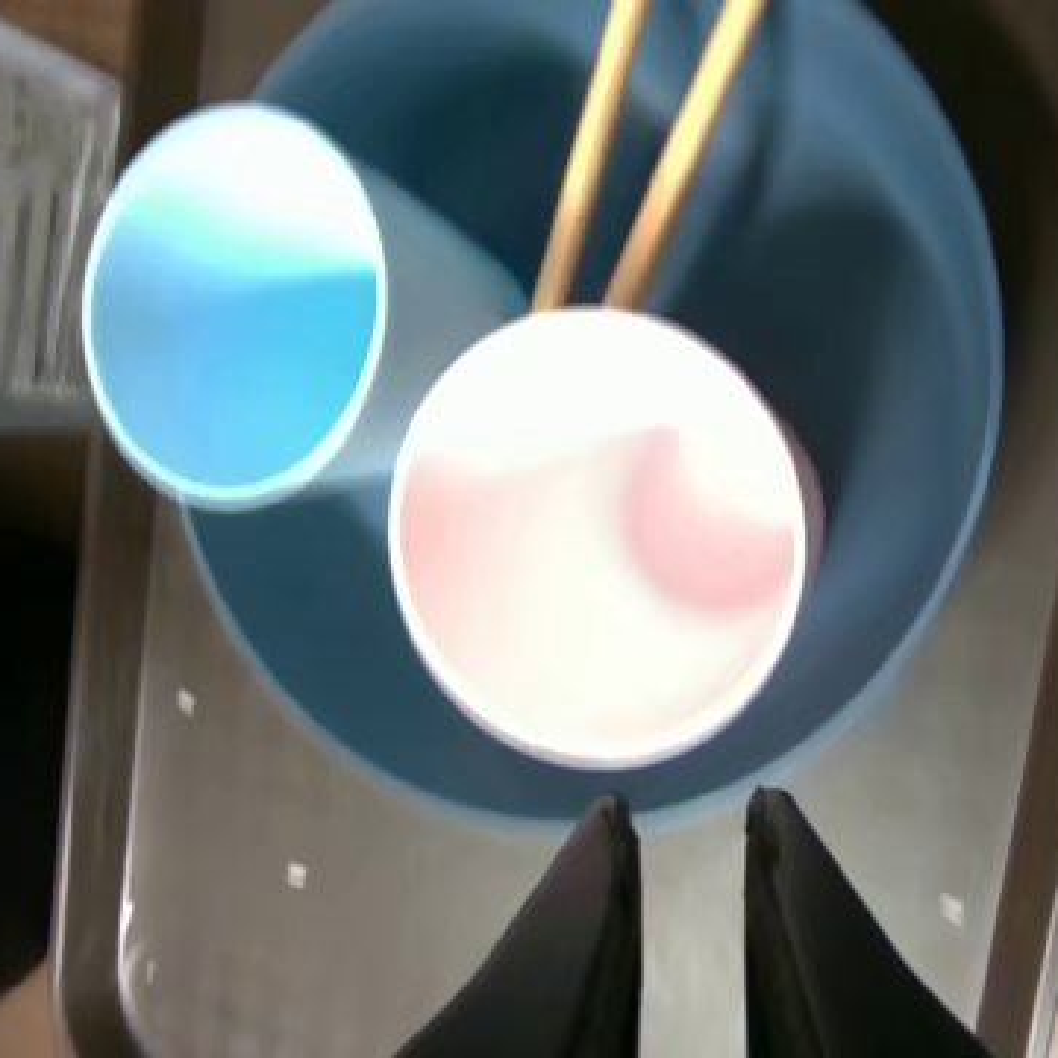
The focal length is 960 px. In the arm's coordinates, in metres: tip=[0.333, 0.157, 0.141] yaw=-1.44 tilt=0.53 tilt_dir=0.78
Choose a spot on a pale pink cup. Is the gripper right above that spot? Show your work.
Pale pink cup: pixel (603, 483)
Going straight down, the gripper lands at: (839, 692)
Offset right in the picture ≈ -0.057 m
Offset up in the picture ≈ 0.042 m
Picture right, in the arm's axes = (cos(yaw), sin(yaw)) = (cos(-1.44), sin(-1.44)) = (0.130, -0.991)
Picture up, in the arm's axes = (-sin(yaw), cos(yaw)) = (0.991, 0.130)
Move = offset right * picture right + offset up * picture up = -0.057 * (0.130, -0.991) + 0.042 * (0.991, 0.130) = (0.034, 0.062) m
New position = tip + move = (0.333, 0.157) + (0.034, 0.062) = (0.367, 0.219) m
Length of the move = sqrt(0.034^2 + 0.062^2) = 0.071 m
Lined up (within 0.02 m)? 0.071 >= 0.02, so no
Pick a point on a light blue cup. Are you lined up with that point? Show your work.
Light blue cup: pixel (289, 295)
Going straight down, the gripper lands at: (839, 692)
Offset right in the picture ≈ -0.126 m
Offset up in the picture ≈ 0.085 m
Picture right, in the arm's axes = (cos(yaw), sin(yaw)) = (cos(-1.44), sin(-1.44)) = (0.130, -0.991)
Picture up, in the arm's axes = (-sin(yaw), cos(yaw)) = (0.991, 0.130)
Move = offset right * picture right + offset up * picture up = -0.126 * (0.130, -0.991) + 0.085 * (0.991, 0.130) = (0.068, 0.136) m
New position = tip + move = (0.333, 0.157) + (0.068, 0.136) = (0.401, 0.293) m
Length of the move = sqrt(0.068^2 + 0.136^2) = 0.152 m
Lined up (within 0.02 m)? 0.152 >= 0.02, so no
